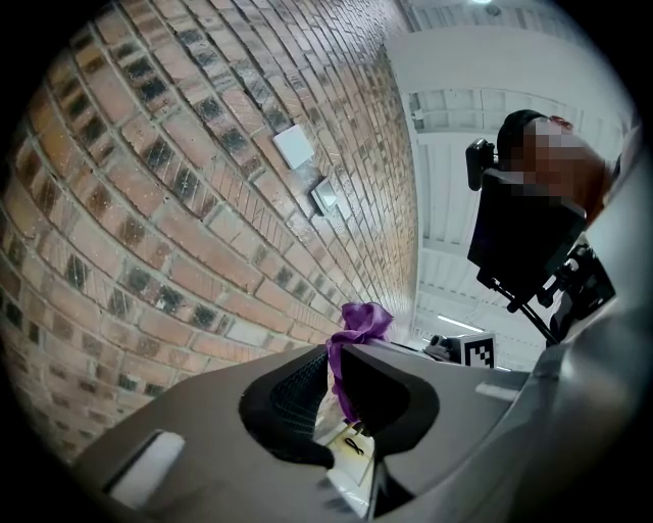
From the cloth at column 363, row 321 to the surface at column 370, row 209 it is 56.2 cm.
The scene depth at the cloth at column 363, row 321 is 21.4 cm.
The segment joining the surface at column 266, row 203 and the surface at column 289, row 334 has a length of 39.0 cm.
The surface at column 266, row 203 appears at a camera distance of 31.7 cm.
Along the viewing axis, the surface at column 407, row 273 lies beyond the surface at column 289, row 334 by 107.3 cm.
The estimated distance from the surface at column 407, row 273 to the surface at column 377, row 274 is 87.6 cm.
